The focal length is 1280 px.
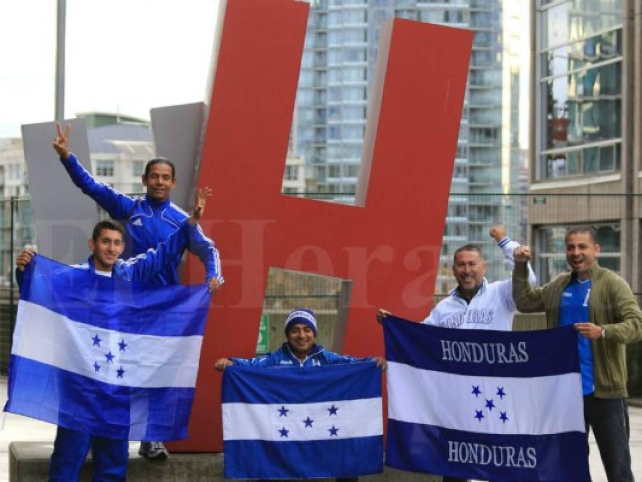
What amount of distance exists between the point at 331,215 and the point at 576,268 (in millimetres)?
2078

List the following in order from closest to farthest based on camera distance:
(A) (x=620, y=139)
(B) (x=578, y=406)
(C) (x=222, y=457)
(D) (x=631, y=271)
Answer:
(B) (x=578, y=406)
(C) (x=222, y=457)
(D) (x=631, y=271)
(A) (x=620, y=139)

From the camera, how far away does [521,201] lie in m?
18.2

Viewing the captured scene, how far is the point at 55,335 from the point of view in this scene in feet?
23.2

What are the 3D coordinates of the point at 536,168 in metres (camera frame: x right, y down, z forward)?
(4.76, -1.59, 28.23)

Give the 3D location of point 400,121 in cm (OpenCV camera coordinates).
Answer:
(53, -79, 849)

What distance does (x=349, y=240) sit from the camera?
841 centimetres

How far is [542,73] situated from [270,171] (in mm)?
20694

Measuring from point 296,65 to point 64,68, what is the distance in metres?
2.77

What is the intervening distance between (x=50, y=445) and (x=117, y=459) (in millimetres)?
1434

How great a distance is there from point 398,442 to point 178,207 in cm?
205

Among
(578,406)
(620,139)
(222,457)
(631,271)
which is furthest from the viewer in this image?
(620,139)

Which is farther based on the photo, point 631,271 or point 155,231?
point 631,271

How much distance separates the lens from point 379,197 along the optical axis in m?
8.48

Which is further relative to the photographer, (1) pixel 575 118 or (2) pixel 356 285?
(1) pixel 575 118

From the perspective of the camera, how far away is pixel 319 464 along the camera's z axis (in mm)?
7363

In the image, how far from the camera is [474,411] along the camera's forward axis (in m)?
7.14

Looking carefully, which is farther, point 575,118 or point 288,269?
point 575,118

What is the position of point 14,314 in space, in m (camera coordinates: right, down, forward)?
(-4.45, 1.06, 18.55)

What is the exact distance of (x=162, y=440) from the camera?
24.1 feet

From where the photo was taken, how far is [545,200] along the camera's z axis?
1733 cm

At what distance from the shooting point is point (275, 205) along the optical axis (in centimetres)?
831

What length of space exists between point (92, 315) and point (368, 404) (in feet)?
5.51
